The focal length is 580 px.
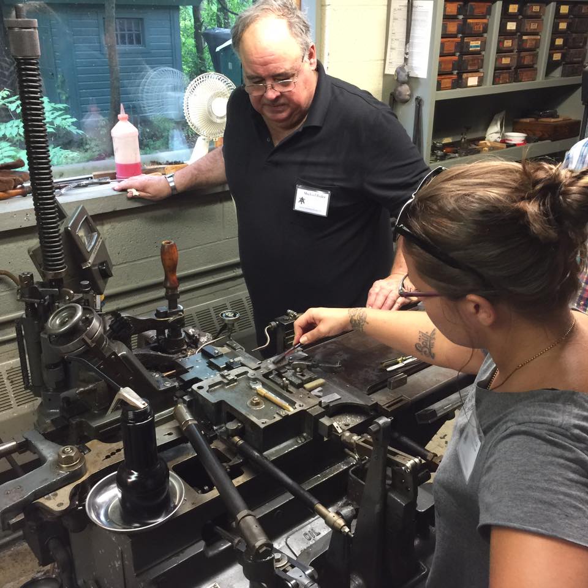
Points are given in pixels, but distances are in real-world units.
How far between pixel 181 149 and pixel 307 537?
7.34 feet

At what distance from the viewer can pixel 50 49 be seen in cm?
238

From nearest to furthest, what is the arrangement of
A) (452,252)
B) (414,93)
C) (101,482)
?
(452,252) < (101,482) < (414,93)

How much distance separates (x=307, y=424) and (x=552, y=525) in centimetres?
55

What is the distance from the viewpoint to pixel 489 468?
0.77 metres

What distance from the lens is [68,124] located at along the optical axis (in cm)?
254

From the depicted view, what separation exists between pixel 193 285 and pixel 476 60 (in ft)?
6.37

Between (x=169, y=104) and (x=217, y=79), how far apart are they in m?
0.35

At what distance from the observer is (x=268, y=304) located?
214 centimetres

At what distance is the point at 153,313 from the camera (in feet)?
4.79

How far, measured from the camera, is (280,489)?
3.69ft

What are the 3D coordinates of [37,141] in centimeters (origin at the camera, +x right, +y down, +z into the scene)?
(-50, -30, 112)

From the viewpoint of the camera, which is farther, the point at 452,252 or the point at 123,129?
the point at 123,129

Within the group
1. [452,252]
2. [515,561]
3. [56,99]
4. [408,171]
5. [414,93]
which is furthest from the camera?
[414,93]

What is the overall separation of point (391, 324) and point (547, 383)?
558 mm

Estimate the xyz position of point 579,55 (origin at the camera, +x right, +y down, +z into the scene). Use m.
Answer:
(1.87, -1.56, 3.80)

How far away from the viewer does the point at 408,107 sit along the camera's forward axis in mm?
3090

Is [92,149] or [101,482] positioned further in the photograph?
[92,149]

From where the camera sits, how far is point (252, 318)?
119 inches

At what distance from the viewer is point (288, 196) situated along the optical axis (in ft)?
6.36

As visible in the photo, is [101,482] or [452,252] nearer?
[452,252]

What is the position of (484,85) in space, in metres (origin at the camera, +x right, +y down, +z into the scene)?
(1.07, -1.17, 3.26)

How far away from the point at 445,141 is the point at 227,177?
201 cm
